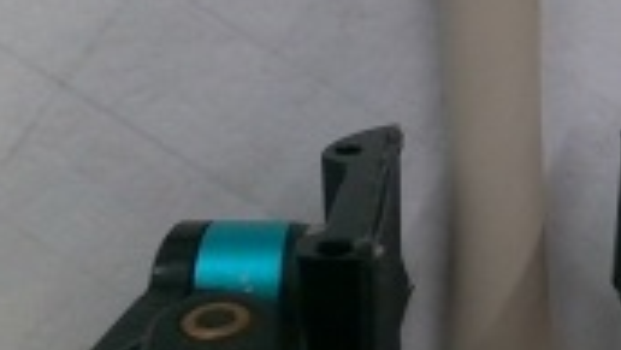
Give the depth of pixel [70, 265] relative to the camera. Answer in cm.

11.5

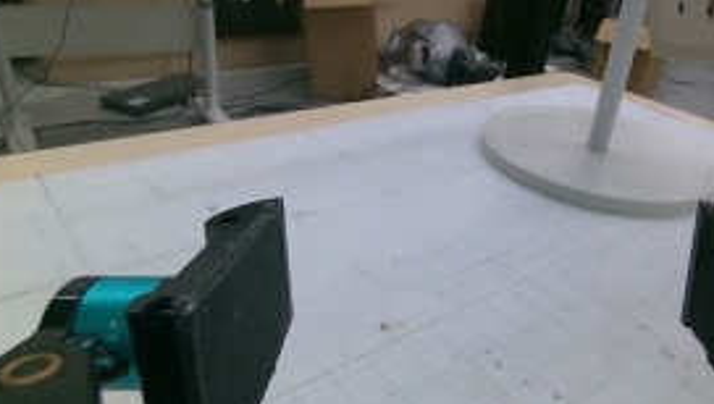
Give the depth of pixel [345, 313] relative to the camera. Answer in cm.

29.6

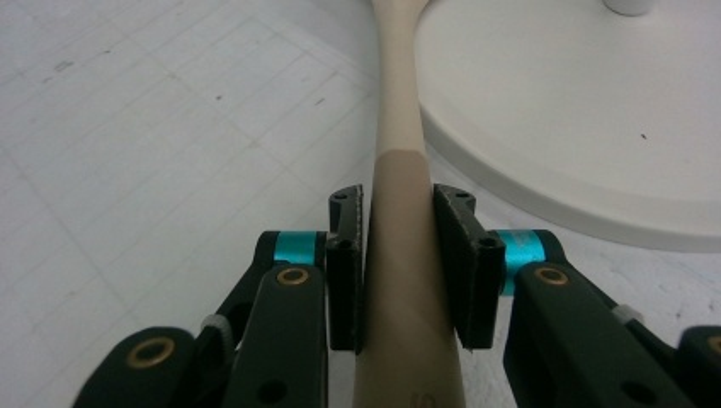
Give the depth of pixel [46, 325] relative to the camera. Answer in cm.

11.9

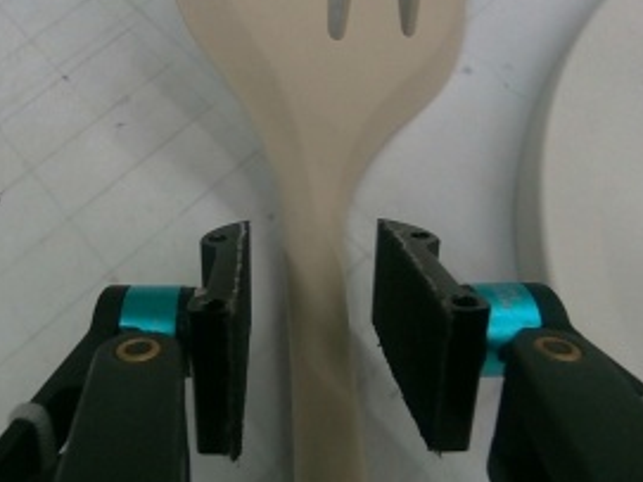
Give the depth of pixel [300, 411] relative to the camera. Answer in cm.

9.6

